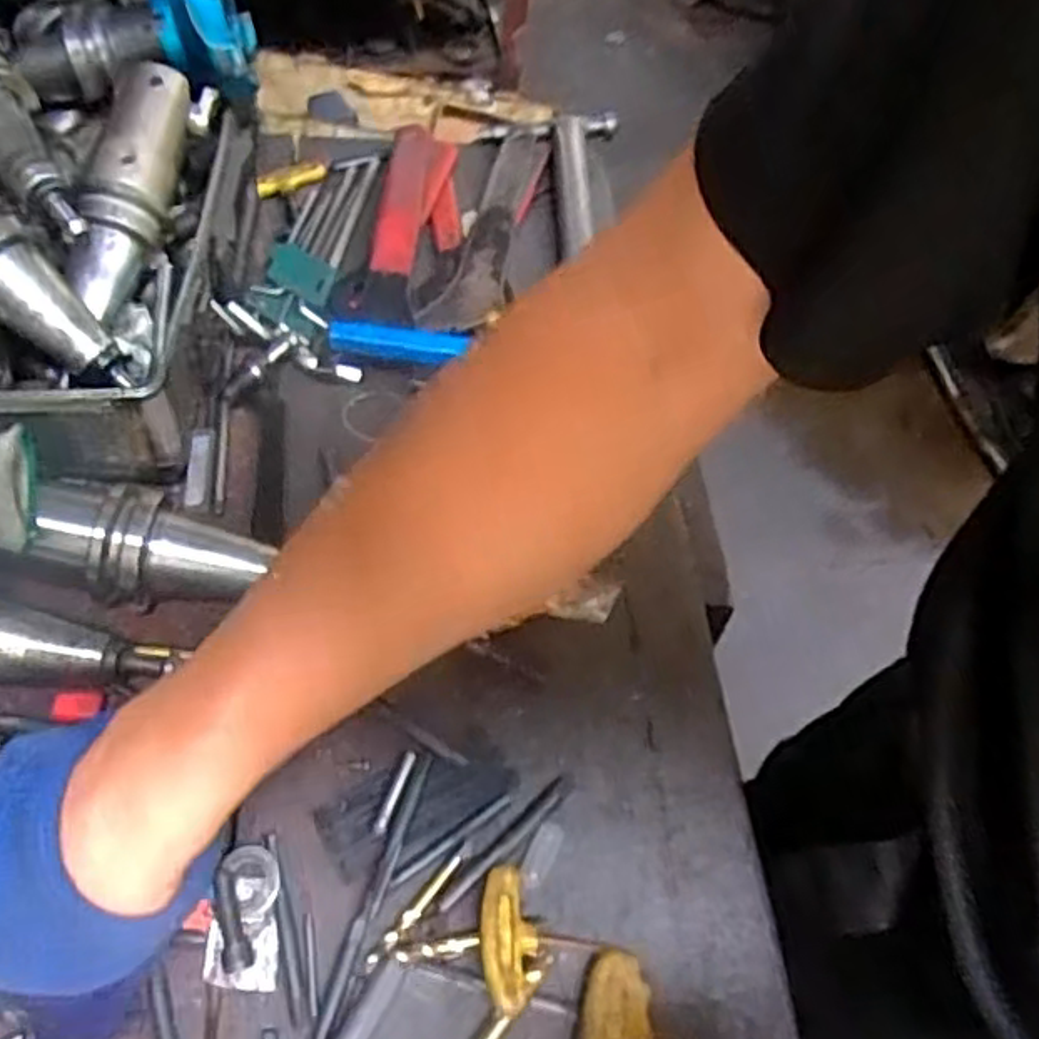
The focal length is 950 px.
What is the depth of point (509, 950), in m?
0.395
